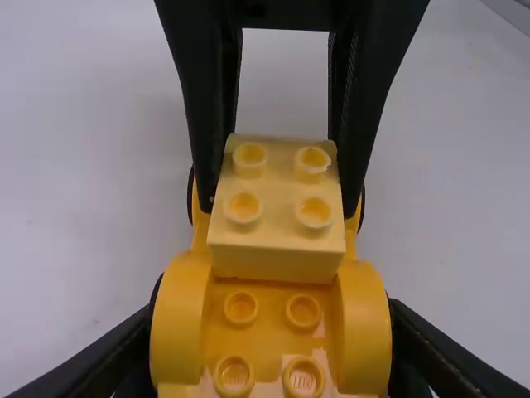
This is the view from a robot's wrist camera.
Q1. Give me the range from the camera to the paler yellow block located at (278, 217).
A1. 8.0 centimetres

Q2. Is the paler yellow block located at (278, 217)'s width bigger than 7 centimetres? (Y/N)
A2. N

